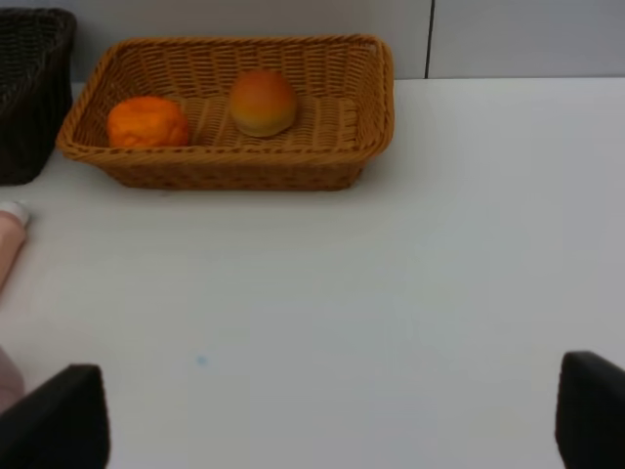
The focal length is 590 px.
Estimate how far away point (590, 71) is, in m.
0.63
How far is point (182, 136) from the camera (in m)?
0.54
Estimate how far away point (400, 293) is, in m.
0.46
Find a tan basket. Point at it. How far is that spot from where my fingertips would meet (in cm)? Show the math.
Where the fingertips would meet: pixel (334, 390), depth ≈ 12.0 cm
Tan basket: pixel (235, 171), depth ≈ 51.3 cm
Ahead = object depth - fingertip depth = 51.3 - 12.0 = 39.3 cm
Right of the fingertips ≈ -7.0 cm
Down from the fingertips ≈ -9.0 cm
Distance = √(ahead² + right² + down²) = √(39.3² + (-7.0)² + (-9.0)²) = 40.9 cm
